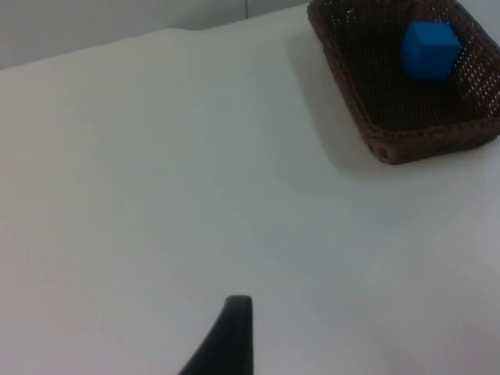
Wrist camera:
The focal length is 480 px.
> How far does the camera sit from the large blue block, in centimeters?
57.5 cm
> What's the z-distance of the wicker basket from the camera, in centimeters?
53.2 cm
> check: width of the large blue block < 20 cm? Return a boolean.
true
